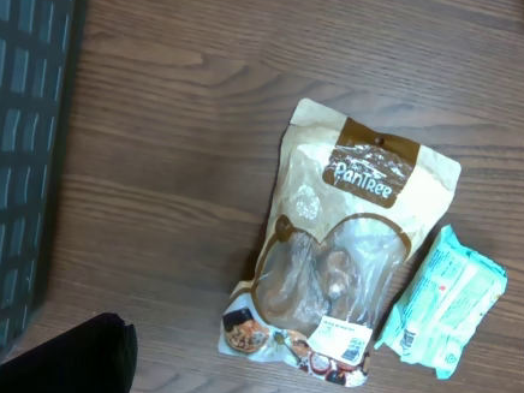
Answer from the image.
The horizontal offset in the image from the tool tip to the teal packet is 12.0 cm right.
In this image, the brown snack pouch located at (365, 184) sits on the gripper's right.
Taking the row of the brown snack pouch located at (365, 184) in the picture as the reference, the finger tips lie below it.
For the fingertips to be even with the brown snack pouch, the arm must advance 23.6 cm.
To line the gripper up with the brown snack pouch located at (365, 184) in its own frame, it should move 4.1 cm right and 6.4 cm down.
